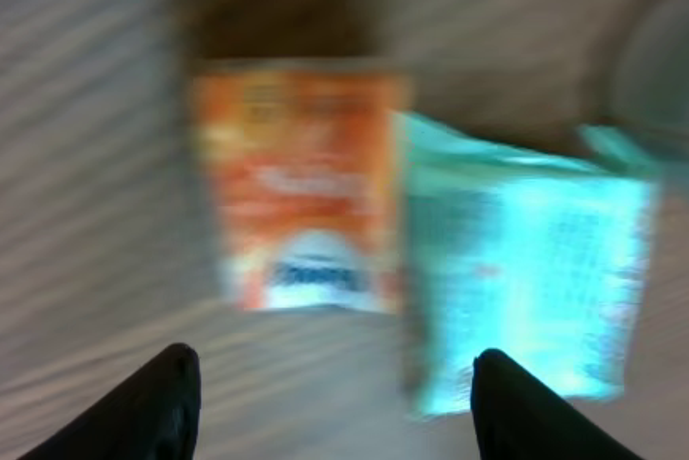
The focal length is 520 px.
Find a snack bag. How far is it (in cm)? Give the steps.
Position in the image: (298, 116)
Endpoints: (211, 183), (395, 186)
Size in the image = √((395 − 211)² + (186 − 183)²) = 184 px
Actual size ≈ 4.9 cm
Distance from the camera = focal length × actual size / size in the image = 520 × 4.9 / 184 = 13.8 cm
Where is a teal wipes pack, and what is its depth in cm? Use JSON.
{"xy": [526, 219], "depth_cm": 15.2}
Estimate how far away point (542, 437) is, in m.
0.064
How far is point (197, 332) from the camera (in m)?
0.188
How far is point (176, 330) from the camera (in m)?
0.187
